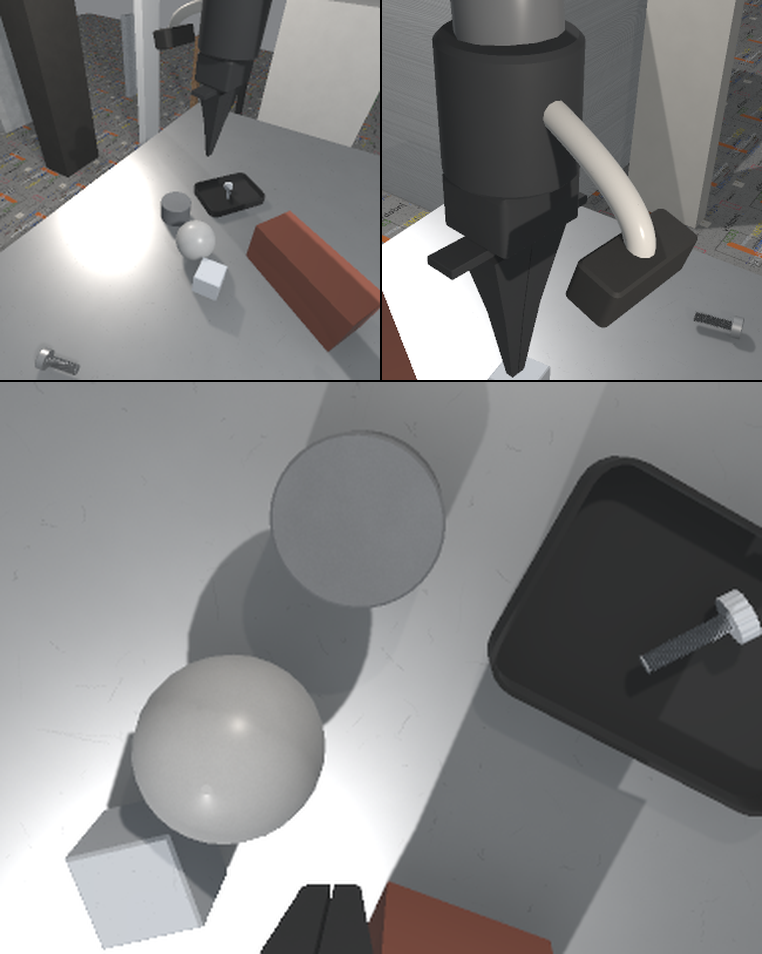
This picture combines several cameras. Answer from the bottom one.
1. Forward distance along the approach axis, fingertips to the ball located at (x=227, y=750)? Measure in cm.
Looks like 10.3 cm.
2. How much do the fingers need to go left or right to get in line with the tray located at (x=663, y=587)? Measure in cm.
Just about 10.8 cm right.
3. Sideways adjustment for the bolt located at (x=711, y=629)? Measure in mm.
For the bolt located at (x=711, y=629): 123 mm right.
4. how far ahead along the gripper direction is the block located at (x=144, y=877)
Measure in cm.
The block located at (x=144, y=877) is 12.4 cm ahead.
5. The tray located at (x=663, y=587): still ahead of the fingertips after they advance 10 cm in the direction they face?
Yes
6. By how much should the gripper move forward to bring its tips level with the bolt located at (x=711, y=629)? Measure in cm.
It's 15.1 cm.
